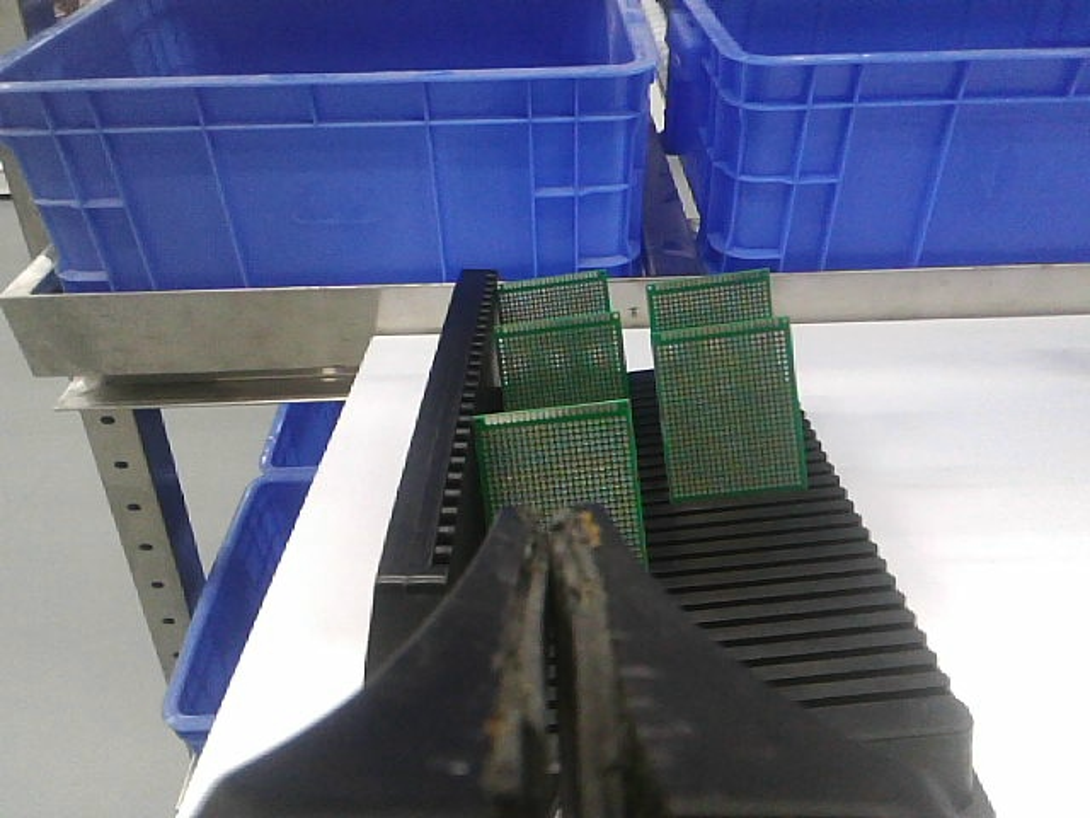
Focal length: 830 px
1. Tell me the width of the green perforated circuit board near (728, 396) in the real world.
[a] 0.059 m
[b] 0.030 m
[a] 0.059 m
